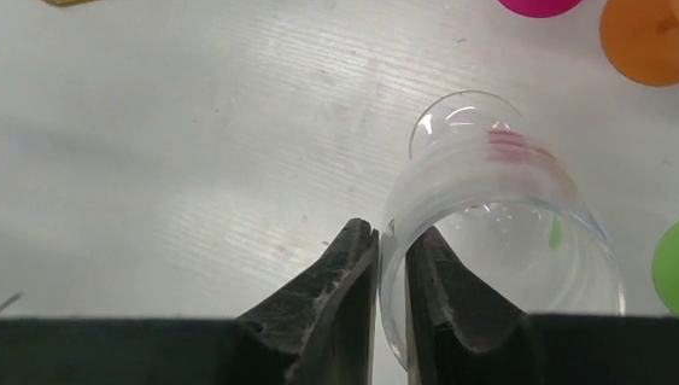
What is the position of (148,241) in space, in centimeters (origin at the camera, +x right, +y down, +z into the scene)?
(-13.5, 3.5, 39.1)

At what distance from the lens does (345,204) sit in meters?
0.360

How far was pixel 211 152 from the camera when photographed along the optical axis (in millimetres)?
376

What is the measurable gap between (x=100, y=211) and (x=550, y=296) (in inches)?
12.93

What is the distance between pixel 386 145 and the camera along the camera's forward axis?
0.351 meters

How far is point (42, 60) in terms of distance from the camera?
1.301ft

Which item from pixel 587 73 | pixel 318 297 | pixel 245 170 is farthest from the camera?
pixel 245 170

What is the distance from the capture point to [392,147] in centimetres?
35.1

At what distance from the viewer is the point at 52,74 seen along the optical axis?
39.6cm

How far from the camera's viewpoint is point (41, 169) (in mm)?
403

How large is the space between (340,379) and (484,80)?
298 mm

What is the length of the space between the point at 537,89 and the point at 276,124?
0.178 meters

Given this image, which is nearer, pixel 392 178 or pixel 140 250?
pixel 392 178

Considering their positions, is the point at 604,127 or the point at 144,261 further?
the point at 144,261

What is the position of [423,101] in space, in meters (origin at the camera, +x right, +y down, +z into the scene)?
(0.057, -0.061, 0.344)

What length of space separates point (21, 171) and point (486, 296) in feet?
1.345

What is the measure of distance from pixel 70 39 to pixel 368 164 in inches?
9.20

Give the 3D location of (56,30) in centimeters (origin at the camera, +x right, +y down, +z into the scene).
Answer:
(-20.2, -11.7, 39.3)

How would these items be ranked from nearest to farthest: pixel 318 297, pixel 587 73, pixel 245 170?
pixel 318 297
pixel 587 73
pixel 245 170

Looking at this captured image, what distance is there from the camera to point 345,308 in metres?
0.086

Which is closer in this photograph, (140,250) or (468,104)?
(468,104)

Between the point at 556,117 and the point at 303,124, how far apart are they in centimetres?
17.1

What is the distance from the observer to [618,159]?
0.322 meters
